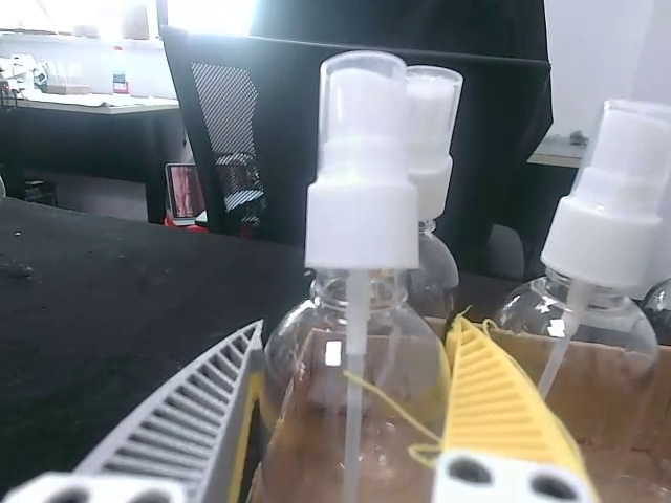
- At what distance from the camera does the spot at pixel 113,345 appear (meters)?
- 0.270 m
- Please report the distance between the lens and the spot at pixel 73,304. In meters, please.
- 0.310 m
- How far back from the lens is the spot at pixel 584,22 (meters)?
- 1.491 m
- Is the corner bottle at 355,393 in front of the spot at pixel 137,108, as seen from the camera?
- yes
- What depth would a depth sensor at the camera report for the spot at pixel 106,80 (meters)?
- 2.429 m
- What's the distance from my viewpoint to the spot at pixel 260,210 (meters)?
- 0.739 m
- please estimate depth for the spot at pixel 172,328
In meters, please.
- 0.293 m
